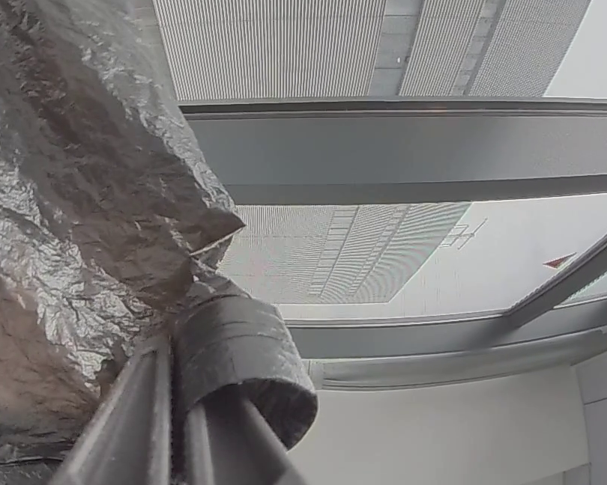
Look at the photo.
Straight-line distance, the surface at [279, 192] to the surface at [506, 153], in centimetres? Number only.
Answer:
43.7
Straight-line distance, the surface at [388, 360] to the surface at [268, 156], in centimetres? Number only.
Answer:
195.3
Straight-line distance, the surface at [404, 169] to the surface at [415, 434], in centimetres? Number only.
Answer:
229.8
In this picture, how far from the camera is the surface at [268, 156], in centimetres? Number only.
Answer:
60.2
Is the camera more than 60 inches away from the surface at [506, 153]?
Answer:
no
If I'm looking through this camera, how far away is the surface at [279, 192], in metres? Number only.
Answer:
0.605
